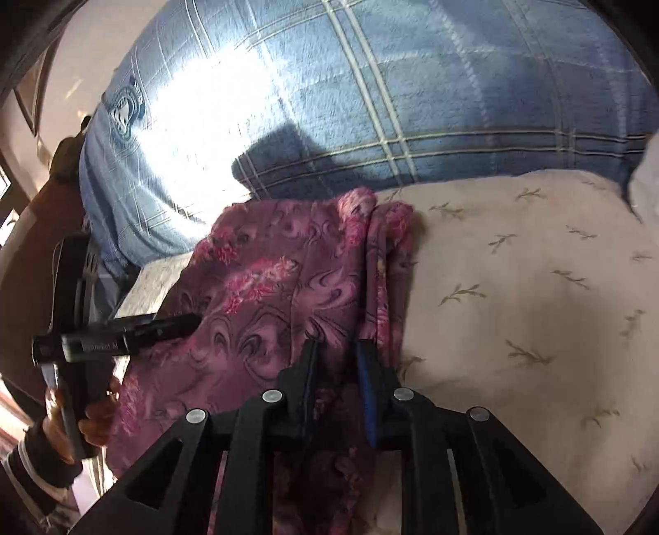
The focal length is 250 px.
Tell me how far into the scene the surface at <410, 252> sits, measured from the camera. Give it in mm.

About 160 mm.

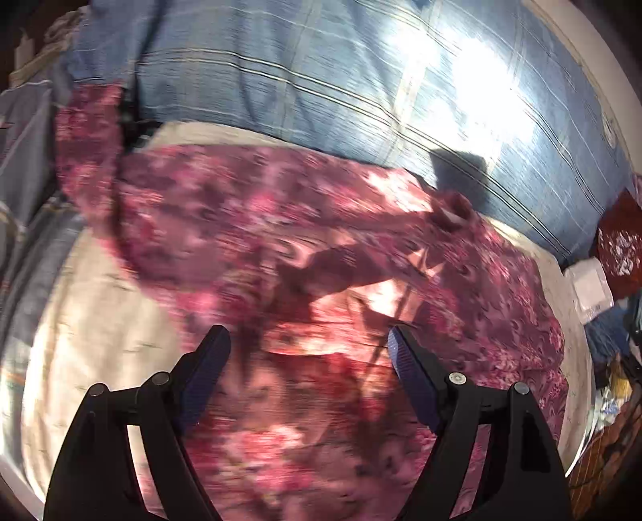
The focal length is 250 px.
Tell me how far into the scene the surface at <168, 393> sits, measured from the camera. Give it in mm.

About 60 mm.

